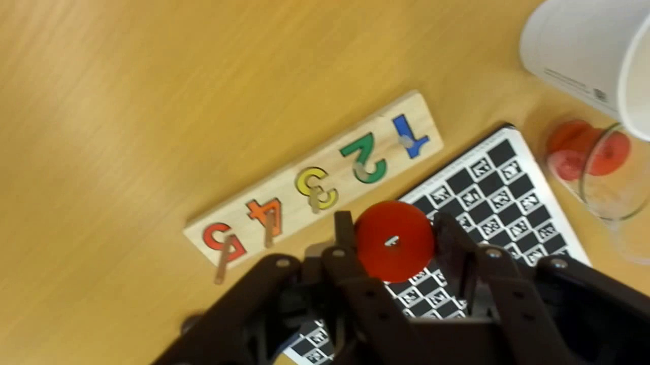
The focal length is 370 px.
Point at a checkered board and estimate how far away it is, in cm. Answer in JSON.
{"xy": [500, 195], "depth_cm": 32.9}
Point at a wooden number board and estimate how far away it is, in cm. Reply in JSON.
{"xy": [333, 169], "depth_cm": 29.2}
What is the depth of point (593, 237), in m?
0.379
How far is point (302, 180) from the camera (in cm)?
29.4
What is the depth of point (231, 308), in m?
0.097
